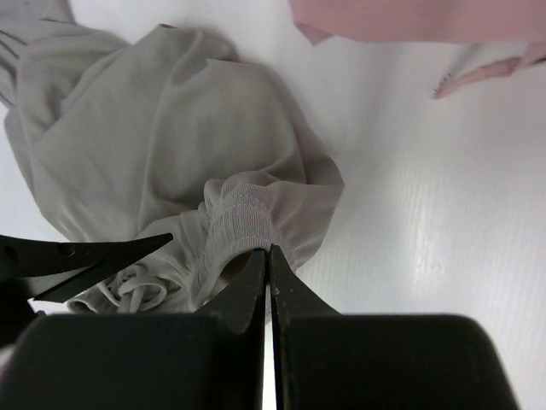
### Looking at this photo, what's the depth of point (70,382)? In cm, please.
roughly 3.0 cm

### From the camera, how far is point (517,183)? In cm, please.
roughly 22.6 cm

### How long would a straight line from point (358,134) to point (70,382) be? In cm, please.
roughly 24.5 cm

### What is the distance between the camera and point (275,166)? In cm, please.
roughly 25.8 cm

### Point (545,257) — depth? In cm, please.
roughly 23.1 cm

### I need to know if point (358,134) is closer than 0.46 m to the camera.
yep

